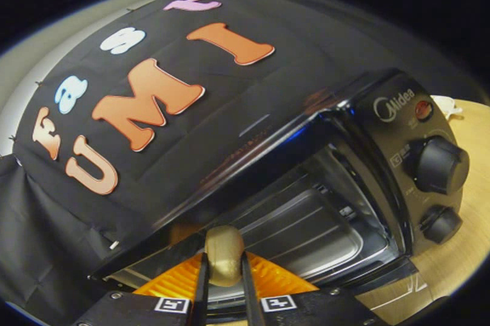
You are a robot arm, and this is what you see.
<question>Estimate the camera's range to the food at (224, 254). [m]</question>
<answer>~0.133m.</answer>
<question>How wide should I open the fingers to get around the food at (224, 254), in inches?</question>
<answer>~1.0in.</answer>
